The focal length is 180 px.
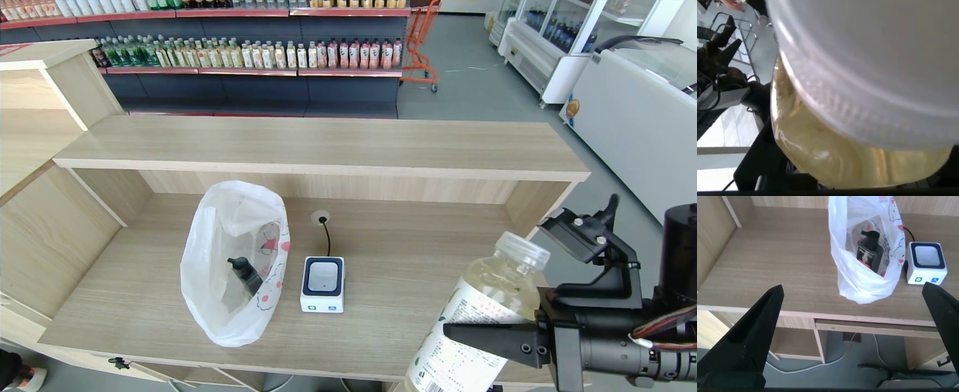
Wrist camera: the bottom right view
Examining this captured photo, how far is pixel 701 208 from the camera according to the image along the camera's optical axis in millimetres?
498

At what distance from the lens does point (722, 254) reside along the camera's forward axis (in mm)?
560

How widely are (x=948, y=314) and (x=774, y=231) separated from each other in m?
0.624

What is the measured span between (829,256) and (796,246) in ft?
0.356

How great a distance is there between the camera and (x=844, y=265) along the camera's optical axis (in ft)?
1.282

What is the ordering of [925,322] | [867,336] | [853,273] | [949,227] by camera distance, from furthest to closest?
[867,336] → [949,227] → [925,322] → [853,273]

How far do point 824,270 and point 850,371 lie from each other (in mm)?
688

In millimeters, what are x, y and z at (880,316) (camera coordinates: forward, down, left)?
(434, 54, -123)

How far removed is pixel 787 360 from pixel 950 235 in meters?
0.965

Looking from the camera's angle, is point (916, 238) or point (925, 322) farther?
point (916, 238)

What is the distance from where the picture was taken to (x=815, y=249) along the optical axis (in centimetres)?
57.0

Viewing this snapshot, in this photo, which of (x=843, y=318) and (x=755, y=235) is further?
(x=755, y=235)

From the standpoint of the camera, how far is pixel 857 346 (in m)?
1.063

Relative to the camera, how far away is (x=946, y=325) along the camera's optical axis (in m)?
0.098

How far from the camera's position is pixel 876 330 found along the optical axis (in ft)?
1.766

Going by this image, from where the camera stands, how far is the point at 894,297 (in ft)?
1.534

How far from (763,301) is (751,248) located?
0.534 m

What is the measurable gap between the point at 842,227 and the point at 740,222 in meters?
0.398

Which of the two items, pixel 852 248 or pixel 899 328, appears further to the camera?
pixel 852 248

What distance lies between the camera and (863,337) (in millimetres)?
1099

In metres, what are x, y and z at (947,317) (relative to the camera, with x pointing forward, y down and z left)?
(0.096, 0.013, -0.064)

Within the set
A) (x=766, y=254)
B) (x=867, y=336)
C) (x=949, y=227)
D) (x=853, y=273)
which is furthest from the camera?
(x=867, y=336)

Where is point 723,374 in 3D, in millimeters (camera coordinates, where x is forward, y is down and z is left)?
(67, 29, 38)
